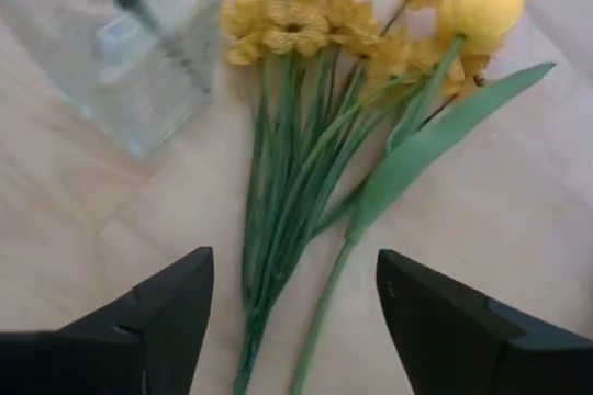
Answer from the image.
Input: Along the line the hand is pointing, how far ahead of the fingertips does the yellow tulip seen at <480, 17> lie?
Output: 9.5 centimetres
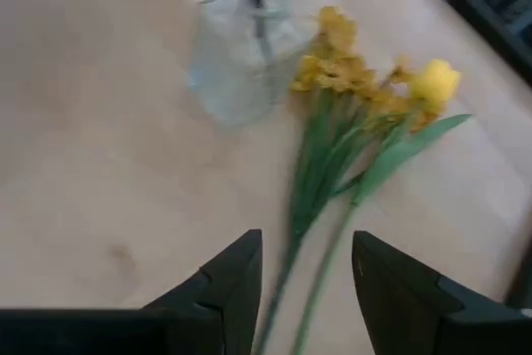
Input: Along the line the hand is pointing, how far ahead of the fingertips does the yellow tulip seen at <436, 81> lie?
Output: 20.0 centimetres
